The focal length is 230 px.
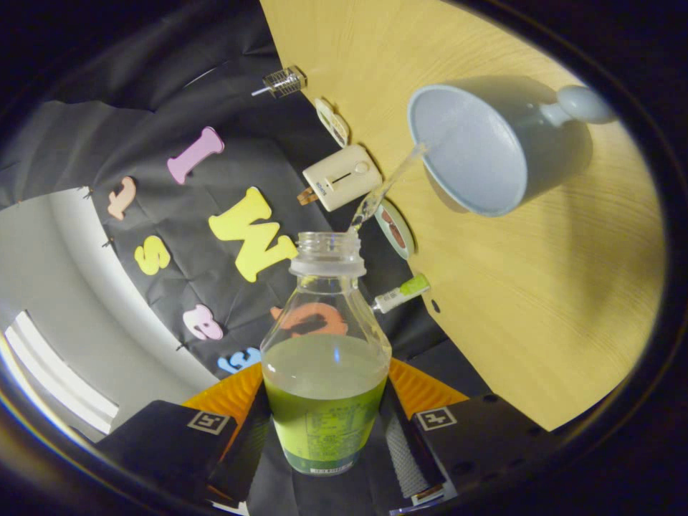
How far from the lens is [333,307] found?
9.6 cm

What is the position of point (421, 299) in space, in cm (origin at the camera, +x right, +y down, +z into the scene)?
(32.5, 19.8, 91.7)

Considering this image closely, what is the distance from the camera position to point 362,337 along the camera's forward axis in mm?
95

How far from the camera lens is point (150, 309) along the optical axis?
3.075 ft

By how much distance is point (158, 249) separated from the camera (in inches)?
33.12

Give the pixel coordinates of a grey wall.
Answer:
(33,272)

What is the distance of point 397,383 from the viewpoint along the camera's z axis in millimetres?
100

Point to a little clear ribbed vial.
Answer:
[285, 81]

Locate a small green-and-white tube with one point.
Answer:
(402,292)

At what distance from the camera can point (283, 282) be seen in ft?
3.058

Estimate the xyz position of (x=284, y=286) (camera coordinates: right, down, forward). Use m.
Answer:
(-0.249, 0.136, 0.938)

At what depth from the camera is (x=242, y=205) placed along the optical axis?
811 millimetres

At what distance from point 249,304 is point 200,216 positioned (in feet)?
1.646

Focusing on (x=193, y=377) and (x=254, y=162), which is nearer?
(x=254, y=162)

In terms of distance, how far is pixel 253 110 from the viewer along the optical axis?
651 millimetres

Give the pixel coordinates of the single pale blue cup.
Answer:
(477,150)

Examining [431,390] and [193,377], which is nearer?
[431,390]

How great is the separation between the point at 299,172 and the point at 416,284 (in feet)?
1.917

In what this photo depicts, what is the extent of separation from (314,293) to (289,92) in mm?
925

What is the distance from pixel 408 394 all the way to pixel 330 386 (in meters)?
0.039

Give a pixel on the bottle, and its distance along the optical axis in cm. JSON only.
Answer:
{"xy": [325, 373], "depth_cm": 8.5}

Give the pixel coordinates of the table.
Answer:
[549,301]
